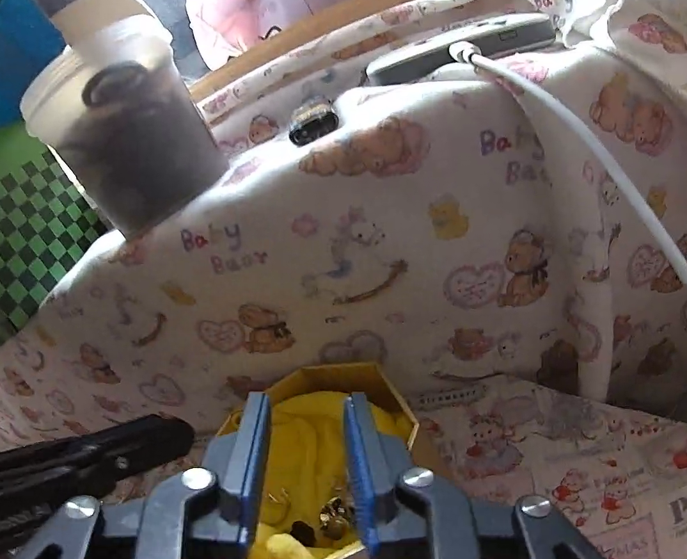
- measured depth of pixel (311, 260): 16.2 centimeters
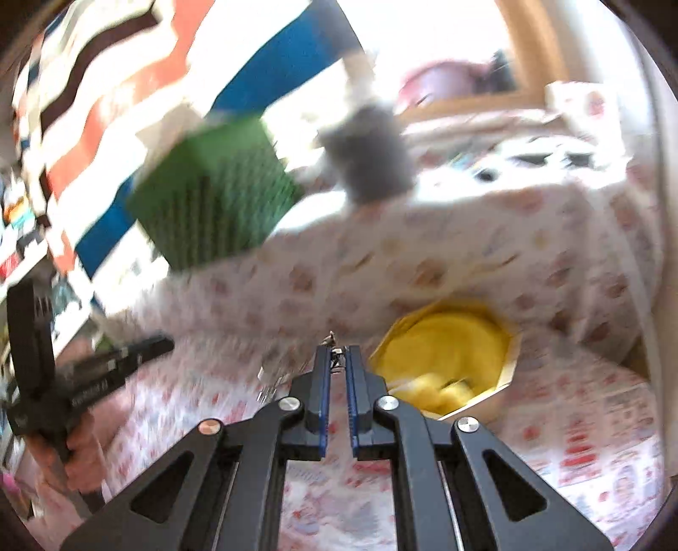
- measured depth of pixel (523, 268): 18.2 centimeters
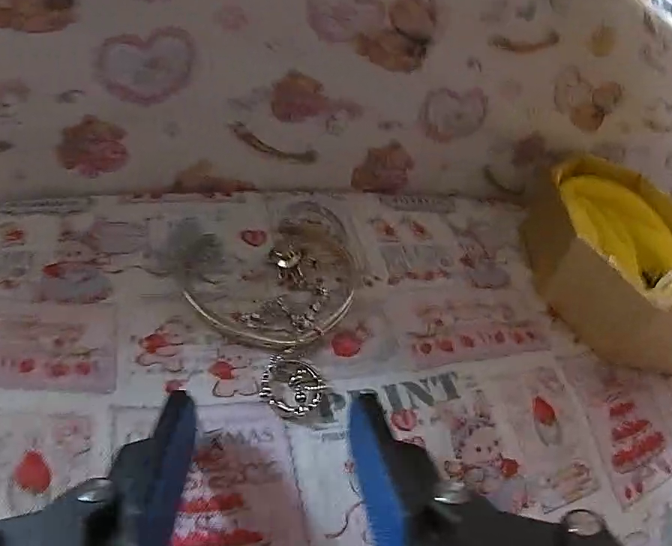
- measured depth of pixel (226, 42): 14.6 centimeters
